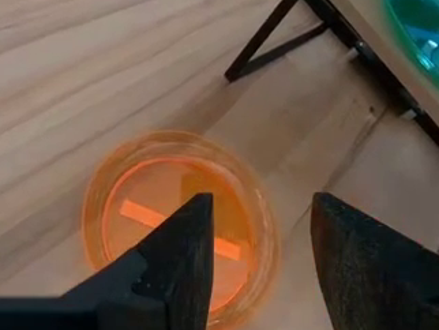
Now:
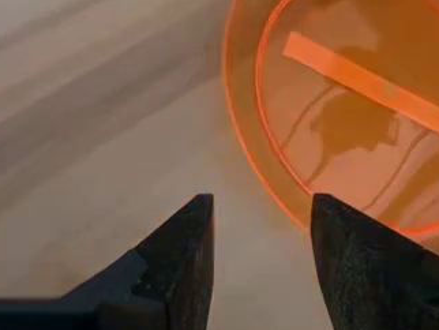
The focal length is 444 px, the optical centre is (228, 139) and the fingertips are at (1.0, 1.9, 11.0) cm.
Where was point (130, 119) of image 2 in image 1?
[24, 263]
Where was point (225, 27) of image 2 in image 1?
[84, 201]
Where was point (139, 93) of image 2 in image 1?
[30, 246]
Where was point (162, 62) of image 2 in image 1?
[44, 225]
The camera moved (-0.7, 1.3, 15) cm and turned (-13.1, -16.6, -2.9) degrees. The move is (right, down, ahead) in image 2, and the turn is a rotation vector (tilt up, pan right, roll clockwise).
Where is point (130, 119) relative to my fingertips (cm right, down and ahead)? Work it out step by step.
Match in image 1: (24, 263)
Lens distortion: small
With the camera's turn undone = (24, 263) rotated by (13.1, 16.6, 2.9) degrees = (167, 146)
Shift in x = 167 - 130 = 37 px
Pixels from centre = 167 - 228 = -61 px
Depth = (focal length * move right - pixels from centre * move ahead) / shift = (444 * (-0.7) - (-61) * 15) / 37 = (-310.8 - (-915)) / 37 = 604.2 / 37 = 16.3 cm
Right of the camera = (x - centre x) * depth / focal length = (130 - 228) * 16.3 / 444 = -3.6 cm
Down from the camera = (y - centre y) * depth / focal length = (119 - 139) * 16.3 / 444 = -0.7 cm
Offset = (right, down, depth) - fingertips = (-3.6, -0.7, 16.3) - (1.0, 1.9, 11.0) = (-4.6, -2.6, 5.3) cm
Between the fingers? no
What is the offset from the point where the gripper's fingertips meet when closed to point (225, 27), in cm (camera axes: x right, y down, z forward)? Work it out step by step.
Match in image 1: (84, 201)
Lens distortion: small
With the camera's turn undone = (84, 201) rotated by (13.1, 16.6, 2.9) degrees = (218, 94)
Shift in y = 94 - 27 = 67 px
Pixels from centre = 94 - 139 = -45 px
Depth = (focal length * move down - pixels from centre * move ahead) / shift = (444 * 1.3 - (-45) * 15) / 67 = (577.2 - (-675)) / 67 = 1252.2 / 67 = 18.7 cm
Right of the camera = (x - centre x) * depth / focal length = (225 - 228) * 18.7 / 444 = -0.1 cm
Down from the camera = (y - centre y) * depth / focal length = (27 - 139) * 18.7 / 444 = -4.7 cm
Offset = (right, down, depth) - fingertips = (-0.1, -4.7, 18.7) - (1.0, 1.9, 11.0) = (-1.1, -6.6, 7.7) cm
Between the fingers? no
